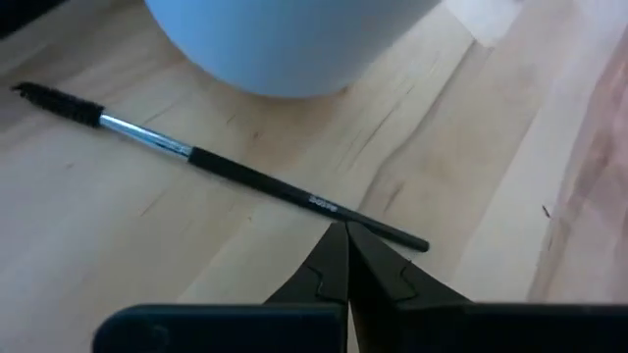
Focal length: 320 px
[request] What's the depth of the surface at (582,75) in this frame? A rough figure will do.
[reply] Approximately 8 in.
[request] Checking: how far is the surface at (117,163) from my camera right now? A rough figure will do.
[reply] Approximately 4 in.
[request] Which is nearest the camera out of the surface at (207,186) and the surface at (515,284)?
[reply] The surface at (207,186).
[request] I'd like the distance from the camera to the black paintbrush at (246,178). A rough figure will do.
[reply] Approximately 5 in.
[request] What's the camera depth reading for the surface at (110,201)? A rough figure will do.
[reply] Approximately 4 in.
